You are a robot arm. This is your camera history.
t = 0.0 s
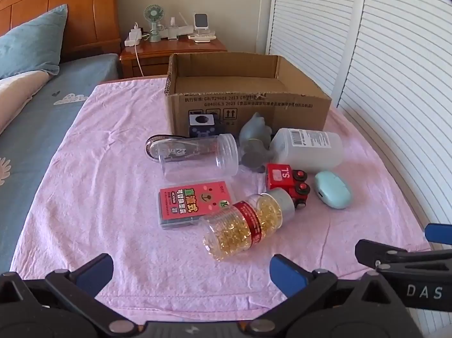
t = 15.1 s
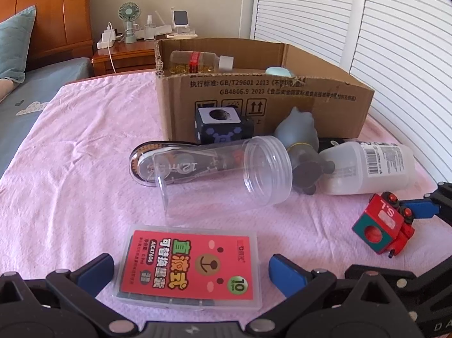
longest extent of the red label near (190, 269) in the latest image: 7.8 centimetres
